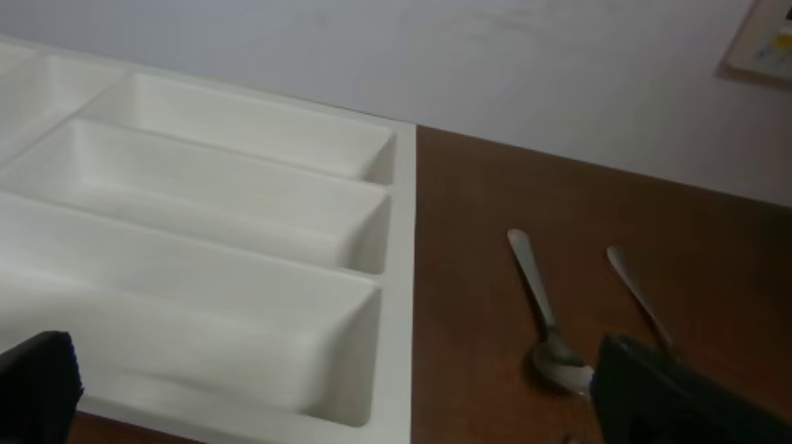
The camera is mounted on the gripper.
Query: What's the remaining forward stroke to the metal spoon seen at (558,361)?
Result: Estimated 0.176 m.
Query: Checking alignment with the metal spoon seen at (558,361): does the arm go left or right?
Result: Looks like right.
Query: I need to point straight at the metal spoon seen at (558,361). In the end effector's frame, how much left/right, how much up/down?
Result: It's 0.138 m to the right and 0.176 m down in the gripper's frame.
